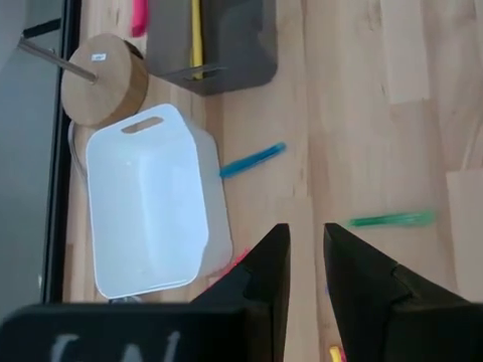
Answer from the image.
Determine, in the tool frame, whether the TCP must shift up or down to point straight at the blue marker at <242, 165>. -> down
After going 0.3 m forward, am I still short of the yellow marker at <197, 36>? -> yes
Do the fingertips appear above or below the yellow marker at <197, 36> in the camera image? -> below
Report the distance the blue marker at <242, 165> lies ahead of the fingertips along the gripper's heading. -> 11.3 in
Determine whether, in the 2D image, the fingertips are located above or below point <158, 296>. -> above
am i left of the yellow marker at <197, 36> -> no
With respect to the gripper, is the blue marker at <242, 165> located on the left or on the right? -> left
